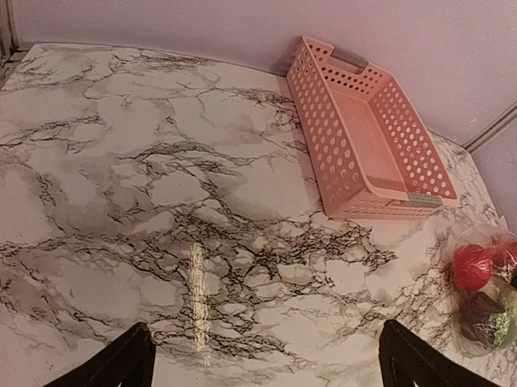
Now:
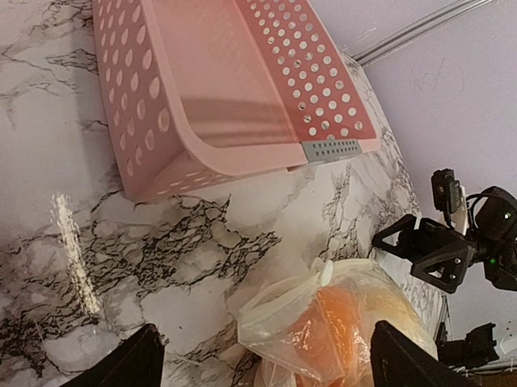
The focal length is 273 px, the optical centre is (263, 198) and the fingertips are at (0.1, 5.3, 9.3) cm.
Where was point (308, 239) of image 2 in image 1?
[415, 264]
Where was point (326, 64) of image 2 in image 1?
[425, 148]
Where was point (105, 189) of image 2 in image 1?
[315, 208]
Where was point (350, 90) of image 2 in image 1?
[438, 162]
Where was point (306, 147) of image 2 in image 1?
[409, 194]
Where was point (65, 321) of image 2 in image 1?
[290, 258]
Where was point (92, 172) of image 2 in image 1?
[309, 200]
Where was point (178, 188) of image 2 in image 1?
[351, 212]
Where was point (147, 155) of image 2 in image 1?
[345, 191]
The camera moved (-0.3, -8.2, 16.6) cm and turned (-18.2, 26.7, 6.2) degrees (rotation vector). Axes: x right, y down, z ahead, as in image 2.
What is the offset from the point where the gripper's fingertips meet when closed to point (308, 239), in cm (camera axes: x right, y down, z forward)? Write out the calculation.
Same point in image 1: (415, 264)
Lens distortion: too large to triangulate
Estimated depth ≈ 25.0 cm
Right of the camera = (x - centre x) · depth / focal length = (308 - 263) · 25.0 / 273 = 4.1 cm
Down from the camera = (y - centre y) · depth / focal length = (239 - 198) · 25.0 / 273 = 3.8 cm
Offset = (right, down, depth) - fingertips = (4.1, 3.8, 25.0) - (0.1, 5.3, 9.3) = (4.0, -1.5, 15.7) cm
Between the fingers? no
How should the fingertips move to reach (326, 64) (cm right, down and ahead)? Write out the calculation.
Same point in image 1: (425, 148)
Lens distortion: too large to triangulate
Estimated depth ≈ 24.5 cm
Right of the camera ≈ 6.3 cm
Down from the camera ≈ -13.5 cm
Offset = (right, down, depth) - fingertips = (6.3, -13.5, 24.5) - (0.1, 5.3, 9.3) = (6.2, -18.8, 15.2) cm
Between the fingers? no
